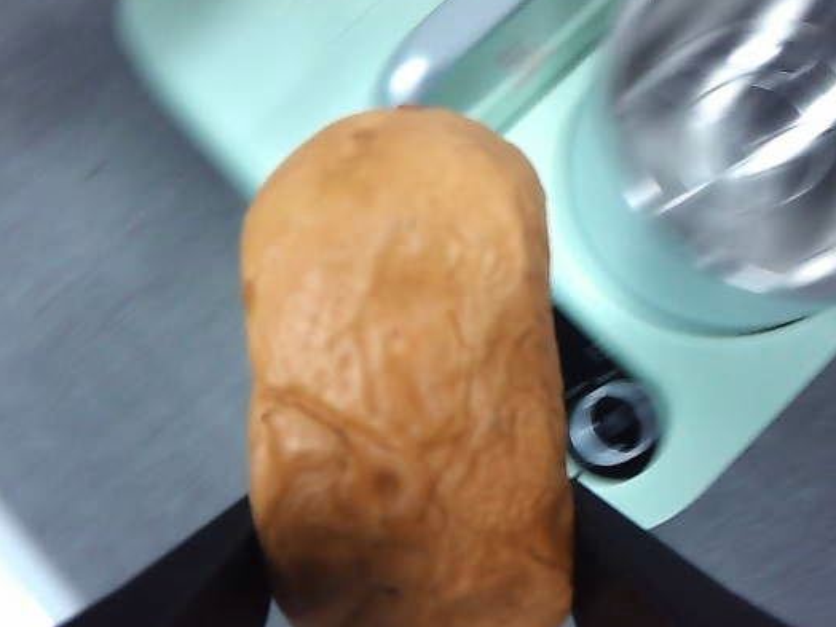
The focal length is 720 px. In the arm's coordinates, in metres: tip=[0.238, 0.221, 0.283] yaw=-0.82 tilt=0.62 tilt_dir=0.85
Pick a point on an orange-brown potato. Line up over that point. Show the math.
Orange-brown potato: pixel (404, 383)
Spot straight below the gripper: (422, 505)
Gap right in the image ≈ -0.001 m
Gap up in the image ≈ 0.016 m
Image right, in the arm's axes = (cos(yaw), sin(yaw)) = (cos(-0.82), sin(-0.82)) = (0.682, -0.731)
Image up, in the arm's axes = (-sin(yaw), cos(yaw)) = (0.731, 0.682)
Move = gap right × image right + gap up × image up = -0.001 × (0.682, -0.731) + 0.016 × (0.731, 0.682) = (0.011, 0.012) m
Target = tip + move = (0.238, 0.221) + (0.011, 0.012) = (0.249, 0.233) m
Length of the move = √(0.011² + 0.012²) = 0.016 m
Already lined up (within 0.02 m)? 0.016 < 0.02, so yes
